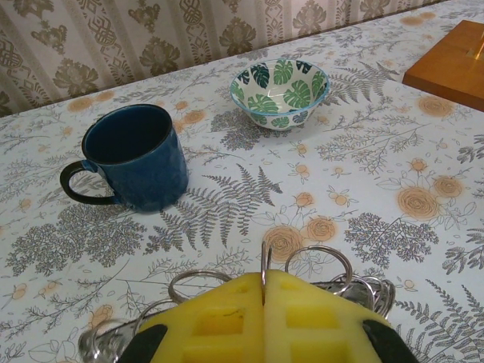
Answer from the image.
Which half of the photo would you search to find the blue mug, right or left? left
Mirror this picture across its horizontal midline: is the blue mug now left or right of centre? left
